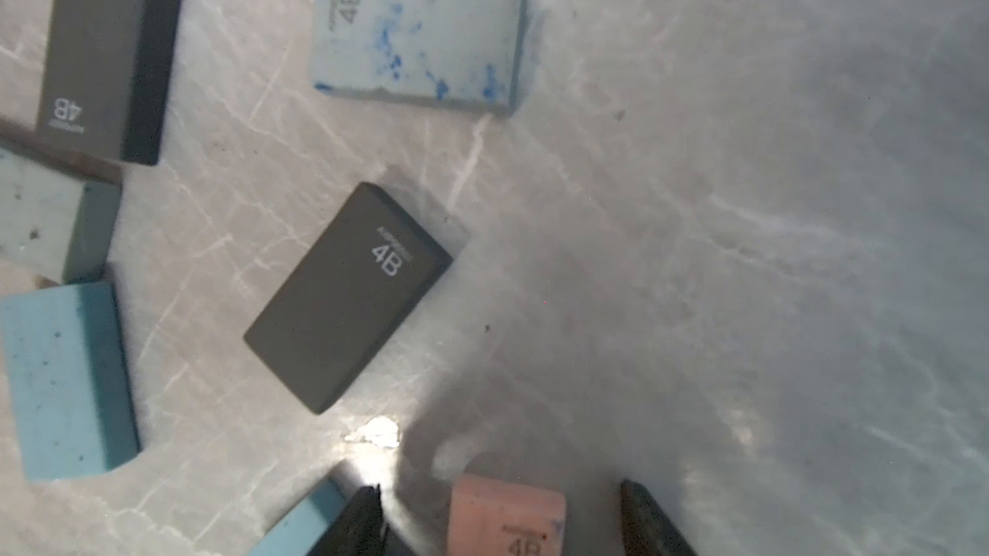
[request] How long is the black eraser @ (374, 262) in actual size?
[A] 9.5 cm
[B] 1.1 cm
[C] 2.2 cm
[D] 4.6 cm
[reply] [D]
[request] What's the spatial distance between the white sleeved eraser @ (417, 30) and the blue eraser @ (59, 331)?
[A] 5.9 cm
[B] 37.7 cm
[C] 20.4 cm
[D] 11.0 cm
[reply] [D]
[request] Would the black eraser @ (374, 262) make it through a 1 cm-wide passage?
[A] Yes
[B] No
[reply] [B]
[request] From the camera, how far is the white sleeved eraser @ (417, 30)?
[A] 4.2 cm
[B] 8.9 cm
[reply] [B]
